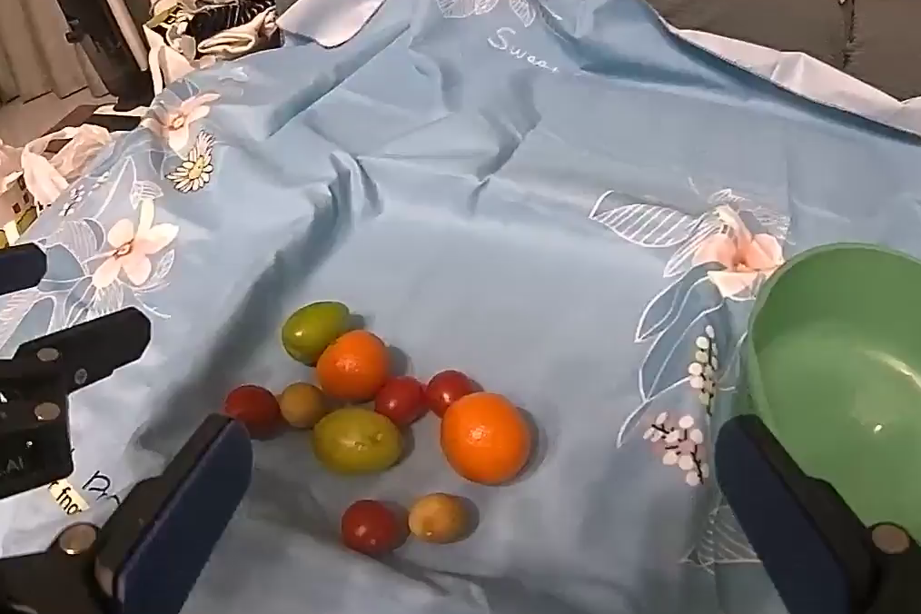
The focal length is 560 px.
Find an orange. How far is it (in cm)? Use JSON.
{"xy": [484, 431], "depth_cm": 25.2}
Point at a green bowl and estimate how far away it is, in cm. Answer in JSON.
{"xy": [887, 382], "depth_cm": 28.8}
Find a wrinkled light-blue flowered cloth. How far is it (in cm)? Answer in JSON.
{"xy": [549, 190], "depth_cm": 39.8}
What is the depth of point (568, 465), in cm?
27.5
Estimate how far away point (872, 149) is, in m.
0.49
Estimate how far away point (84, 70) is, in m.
1.48
